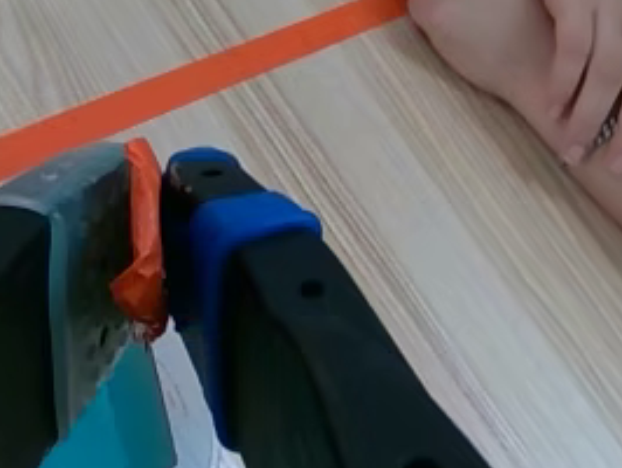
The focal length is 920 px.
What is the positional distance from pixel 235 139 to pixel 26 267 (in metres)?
0.36

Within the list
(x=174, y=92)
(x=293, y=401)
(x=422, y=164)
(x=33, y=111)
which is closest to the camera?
(x=293, y=401)

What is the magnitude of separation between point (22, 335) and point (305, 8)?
0.43 meters

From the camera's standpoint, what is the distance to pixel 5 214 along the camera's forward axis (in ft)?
0.33

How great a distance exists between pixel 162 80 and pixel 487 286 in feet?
0.64

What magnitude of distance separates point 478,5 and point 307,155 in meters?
0.13

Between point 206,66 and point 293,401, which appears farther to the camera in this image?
point 206,66

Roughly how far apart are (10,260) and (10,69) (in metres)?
0.35

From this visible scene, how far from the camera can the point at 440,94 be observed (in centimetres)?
51.9

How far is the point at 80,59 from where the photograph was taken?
17.13 inches

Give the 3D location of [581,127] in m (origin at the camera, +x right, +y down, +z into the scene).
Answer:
(0.142, -0.057, 0.491)

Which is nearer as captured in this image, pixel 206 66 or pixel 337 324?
pixel 337 324

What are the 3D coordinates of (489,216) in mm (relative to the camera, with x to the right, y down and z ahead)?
(95, -10, 499)

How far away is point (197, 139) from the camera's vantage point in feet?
1.46

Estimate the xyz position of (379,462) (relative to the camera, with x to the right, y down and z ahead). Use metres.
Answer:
(0.005, 0.017, 0.069)

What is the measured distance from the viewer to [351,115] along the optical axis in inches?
19.21

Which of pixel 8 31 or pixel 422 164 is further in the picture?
pixel 422 164

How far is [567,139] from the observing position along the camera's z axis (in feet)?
1.63

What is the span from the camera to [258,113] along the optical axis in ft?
1.52

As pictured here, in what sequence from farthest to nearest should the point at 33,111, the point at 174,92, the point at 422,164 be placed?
the point at 422,164 > the point at 174,92 > the point at 33,111

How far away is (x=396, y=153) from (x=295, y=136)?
0.06 meters

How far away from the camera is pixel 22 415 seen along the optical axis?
3.90 inches

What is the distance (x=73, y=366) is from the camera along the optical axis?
0.359ft
